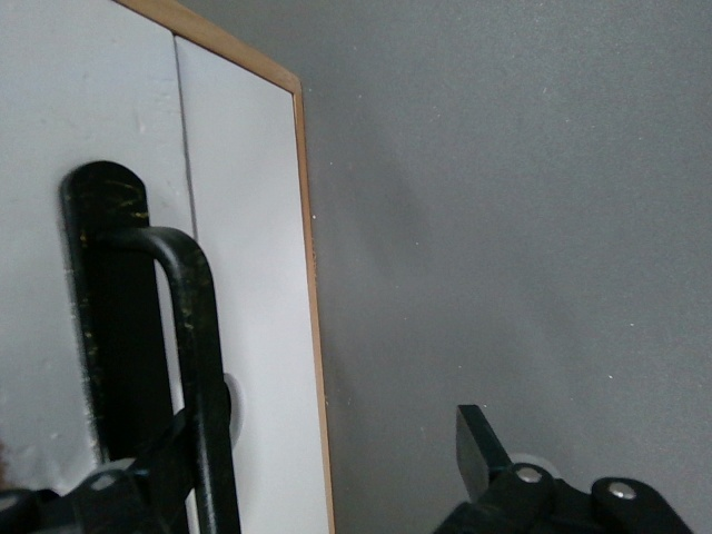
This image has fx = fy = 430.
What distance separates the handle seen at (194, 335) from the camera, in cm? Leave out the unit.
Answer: 12
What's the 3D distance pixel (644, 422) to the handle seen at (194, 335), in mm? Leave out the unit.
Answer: 247
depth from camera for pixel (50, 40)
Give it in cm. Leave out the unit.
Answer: 12
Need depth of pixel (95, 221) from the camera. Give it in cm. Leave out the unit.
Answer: 13
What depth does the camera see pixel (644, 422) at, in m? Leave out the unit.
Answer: 0.24
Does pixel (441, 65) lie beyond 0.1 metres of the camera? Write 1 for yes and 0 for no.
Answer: 1
